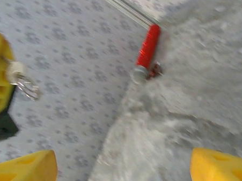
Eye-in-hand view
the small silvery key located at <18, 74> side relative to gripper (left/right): left
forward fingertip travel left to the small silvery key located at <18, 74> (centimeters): 6.9
